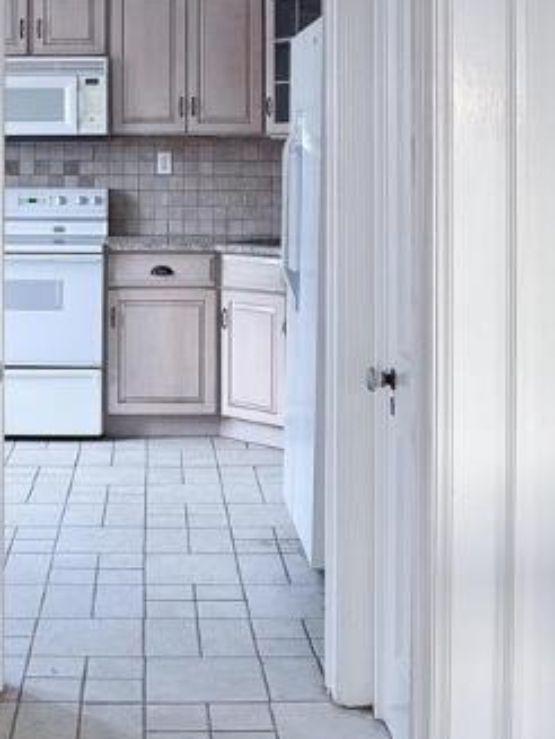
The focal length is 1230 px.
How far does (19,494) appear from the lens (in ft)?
16.8

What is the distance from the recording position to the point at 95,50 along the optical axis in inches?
242

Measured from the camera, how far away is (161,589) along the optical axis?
3.96m

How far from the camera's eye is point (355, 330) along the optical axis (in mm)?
3021

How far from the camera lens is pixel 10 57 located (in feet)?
19.9

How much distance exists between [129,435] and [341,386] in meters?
3.38

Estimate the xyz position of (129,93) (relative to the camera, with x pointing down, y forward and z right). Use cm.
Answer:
(-142, 620, -76)

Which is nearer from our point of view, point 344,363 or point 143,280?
point 344,363

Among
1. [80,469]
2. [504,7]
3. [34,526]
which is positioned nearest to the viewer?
[504,7]

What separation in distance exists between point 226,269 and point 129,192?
841mm

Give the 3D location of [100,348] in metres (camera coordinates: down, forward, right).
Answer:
(-0.11, 6.07, -0.88)

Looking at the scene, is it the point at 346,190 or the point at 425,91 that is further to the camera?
the point at 346,190

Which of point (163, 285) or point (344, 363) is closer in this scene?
point (344, 363)

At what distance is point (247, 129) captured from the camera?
6.24 meters

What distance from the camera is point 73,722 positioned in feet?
9.80

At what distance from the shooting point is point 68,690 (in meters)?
3.17

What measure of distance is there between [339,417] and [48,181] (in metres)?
3.86

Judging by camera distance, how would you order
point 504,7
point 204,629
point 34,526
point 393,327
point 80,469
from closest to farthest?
point 504,7 < point 393,327 < point 204,629 < point 34,526 < point 80,469

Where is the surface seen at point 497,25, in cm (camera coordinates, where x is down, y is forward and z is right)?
(-53, 192, 34)

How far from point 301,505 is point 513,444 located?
229 centimetres

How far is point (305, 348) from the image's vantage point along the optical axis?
3939mm

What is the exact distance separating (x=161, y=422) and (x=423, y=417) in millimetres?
4333

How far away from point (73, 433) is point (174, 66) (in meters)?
1.94
